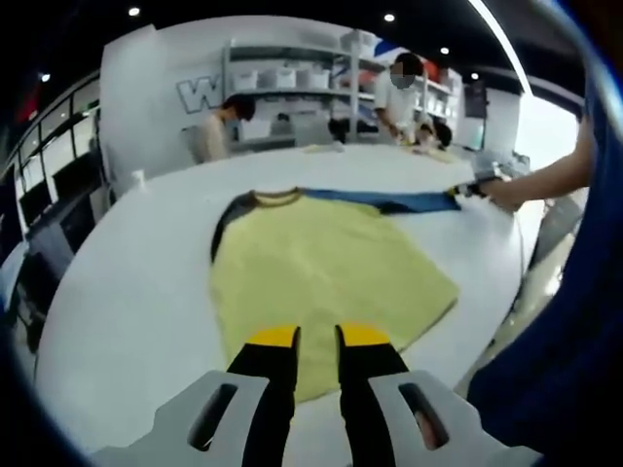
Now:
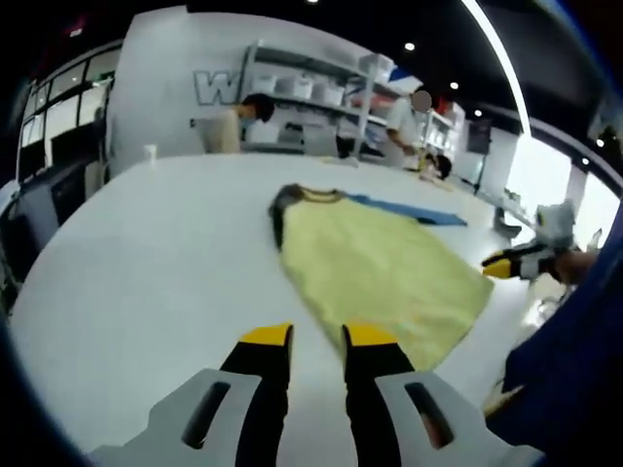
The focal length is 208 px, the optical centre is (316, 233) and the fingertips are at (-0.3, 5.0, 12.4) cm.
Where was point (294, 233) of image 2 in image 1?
[234, 250]
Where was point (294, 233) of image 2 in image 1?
[234, 250]
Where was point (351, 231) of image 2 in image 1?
[306, 234]
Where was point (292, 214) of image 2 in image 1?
[234, 229]
